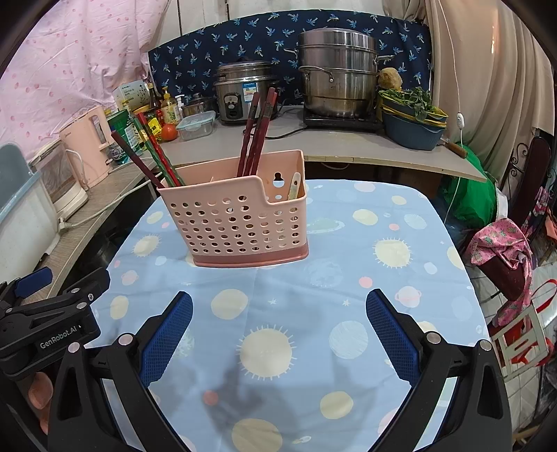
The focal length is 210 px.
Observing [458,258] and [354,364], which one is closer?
[354,364]

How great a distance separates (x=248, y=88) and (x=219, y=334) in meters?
0.769

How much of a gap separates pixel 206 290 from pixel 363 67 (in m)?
0.736

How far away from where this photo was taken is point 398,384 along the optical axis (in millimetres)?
170

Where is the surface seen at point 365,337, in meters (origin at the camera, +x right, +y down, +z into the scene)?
(0.101, 0.123, 0.221)

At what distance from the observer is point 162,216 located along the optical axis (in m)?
0.444

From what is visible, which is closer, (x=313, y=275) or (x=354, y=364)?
(x=354, y=364)

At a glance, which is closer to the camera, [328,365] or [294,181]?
[328,365]

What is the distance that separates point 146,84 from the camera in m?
0.811

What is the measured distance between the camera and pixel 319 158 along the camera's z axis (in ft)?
1.681

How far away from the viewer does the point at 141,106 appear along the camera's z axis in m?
0.808

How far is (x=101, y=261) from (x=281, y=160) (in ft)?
1.923

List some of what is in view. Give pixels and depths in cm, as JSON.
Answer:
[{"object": "pale utensil", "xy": [294, 186], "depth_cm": 29.1}, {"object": "vegetable basin", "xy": [413, 118], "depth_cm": 46.5}, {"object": "rice cooker", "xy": [244, 90], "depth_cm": 65.1}]

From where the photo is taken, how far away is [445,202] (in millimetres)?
682

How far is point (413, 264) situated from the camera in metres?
0.286

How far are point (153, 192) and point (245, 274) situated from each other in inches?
20.63

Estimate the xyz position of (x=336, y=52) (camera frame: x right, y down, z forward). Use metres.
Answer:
(0.169, -0.547, 0.461)

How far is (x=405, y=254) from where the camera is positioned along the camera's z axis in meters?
0.302
